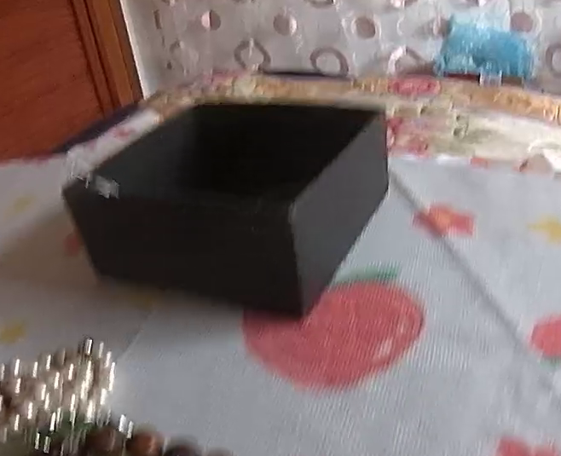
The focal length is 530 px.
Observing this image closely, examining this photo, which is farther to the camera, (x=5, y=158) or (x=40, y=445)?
(x=5, y=158)

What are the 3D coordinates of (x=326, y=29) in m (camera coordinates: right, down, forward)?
(0.196, -0.821, 2.039)

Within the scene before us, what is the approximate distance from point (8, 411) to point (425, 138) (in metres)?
1.041

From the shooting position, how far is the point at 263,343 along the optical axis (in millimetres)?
216

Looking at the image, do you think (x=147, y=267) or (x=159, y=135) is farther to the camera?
(x=159, y=135)

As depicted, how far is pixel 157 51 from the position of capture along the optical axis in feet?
7.537

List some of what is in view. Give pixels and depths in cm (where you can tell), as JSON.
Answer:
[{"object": "pearl necklace", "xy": [51, 391]}, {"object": "open black box", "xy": [239, 209], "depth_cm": 20.4}]

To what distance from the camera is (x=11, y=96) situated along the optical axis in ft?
3.527

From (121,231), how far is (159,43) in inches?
88.87

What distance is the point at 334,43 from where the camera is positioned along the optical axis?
2.065 metres

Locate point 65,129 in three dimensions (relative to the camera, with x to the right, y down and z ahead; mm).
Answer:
(-534, -274, 1255)

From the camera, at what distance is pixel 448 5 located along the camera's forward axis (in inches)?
72.71

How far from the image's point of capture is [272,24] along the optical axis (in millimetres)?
2097

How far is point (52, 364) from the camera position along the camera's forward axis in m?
0.213

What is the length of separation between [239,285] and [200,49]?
86.77 inches

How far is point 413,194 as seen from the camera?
31.3 cm

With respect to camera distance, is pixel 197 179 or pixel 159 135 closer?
pixel 159 135

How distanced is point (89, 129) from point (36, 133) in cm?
14.2
